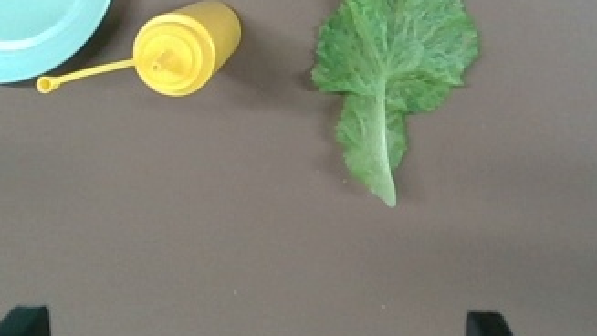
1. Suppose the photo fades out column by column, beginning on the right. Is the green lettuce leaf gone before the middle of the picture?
yes
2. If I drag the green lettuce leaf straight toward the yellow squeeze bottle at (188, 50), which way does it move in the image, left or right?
left
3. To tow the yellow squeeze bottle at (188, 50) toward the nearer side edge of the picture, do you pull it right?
no
